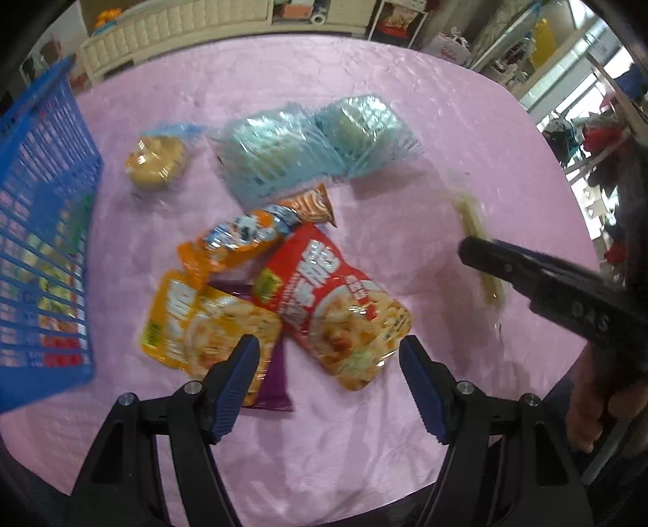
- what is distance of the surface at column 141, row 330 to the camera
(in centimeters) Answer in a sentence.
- Its depth is about 12.7 cm.
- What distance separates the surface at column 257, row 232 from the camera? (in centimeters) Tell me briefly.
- Roughly 14.0 cm.
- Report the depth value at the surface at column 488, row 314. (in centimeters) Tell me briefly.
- Somewhere near 18.2 cm.
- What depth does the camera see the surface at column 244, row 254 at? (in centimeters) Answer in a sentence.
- Its depth is about 14.0 cm.
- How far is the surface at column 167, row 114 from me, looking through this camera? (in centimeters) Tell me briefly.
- Close to 17.3 cm.
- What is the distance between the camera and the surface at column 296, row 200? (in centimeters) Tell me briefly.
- Depth: 14.8 cm.
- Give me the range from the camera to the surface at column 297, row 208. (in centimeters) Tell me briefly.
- Around 14.7 cm.
